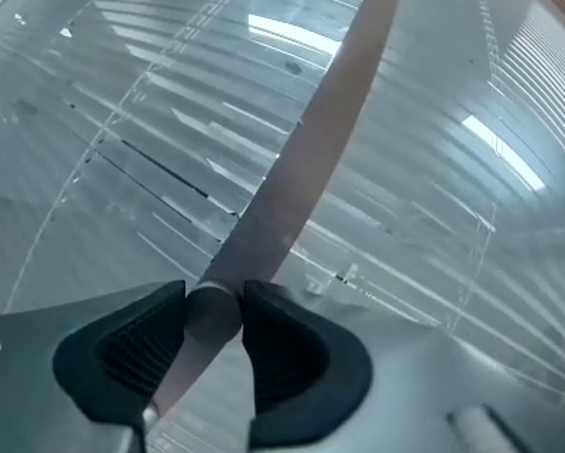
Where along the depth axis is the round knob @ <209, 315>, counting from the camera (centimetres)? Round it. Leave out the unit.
11
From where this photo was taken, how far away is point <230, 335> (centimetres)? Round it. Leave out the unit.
11
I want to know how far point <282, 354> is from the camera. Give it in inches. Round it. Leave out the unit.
3
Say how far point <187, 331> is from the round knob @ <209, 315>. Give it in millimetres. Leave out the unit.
16
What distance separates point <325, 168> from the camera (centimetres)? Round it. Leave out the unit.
13
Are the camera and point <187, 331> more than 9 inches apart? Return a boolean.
False
